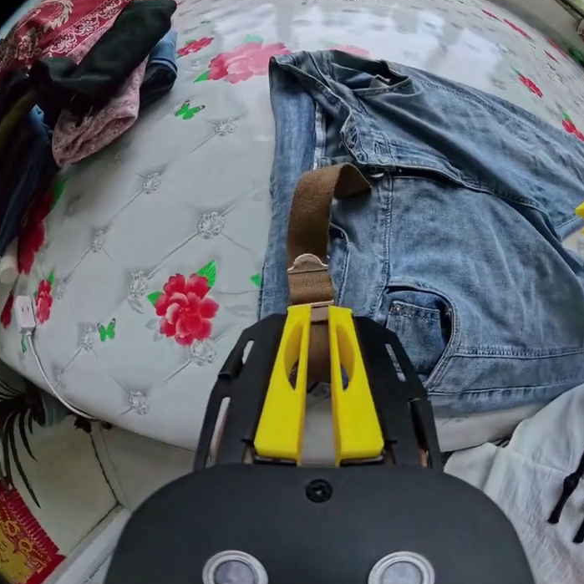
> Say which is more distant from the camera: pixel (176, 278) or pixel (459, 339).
pixel (176, 278)
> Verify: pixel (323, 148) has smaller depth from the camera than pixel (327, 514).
no
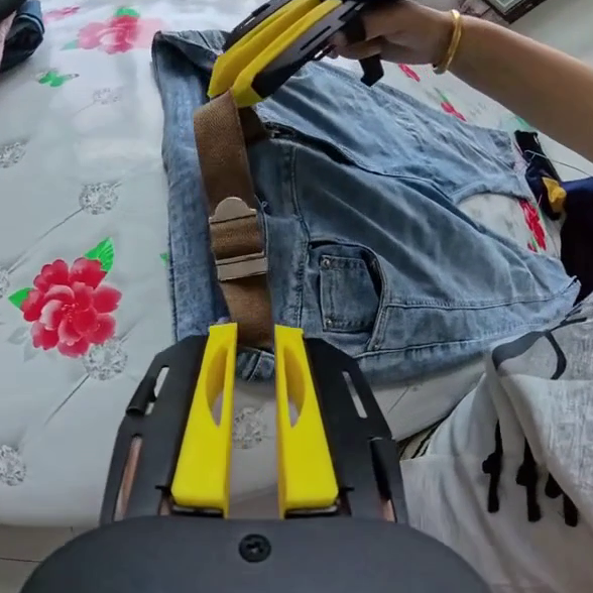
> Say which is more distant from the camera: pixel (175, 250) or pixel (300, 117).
pixel (300, 117)
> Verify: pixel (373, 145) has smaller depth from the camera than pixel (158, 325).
no
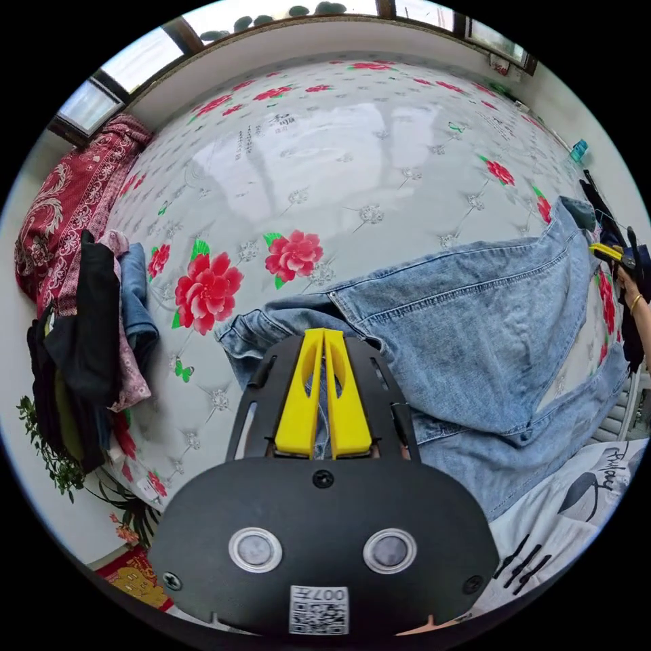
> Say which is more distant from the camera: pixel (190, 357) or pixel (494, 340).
pixel (190, 357)
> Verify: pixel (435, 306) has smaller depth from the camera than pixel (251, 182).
yes
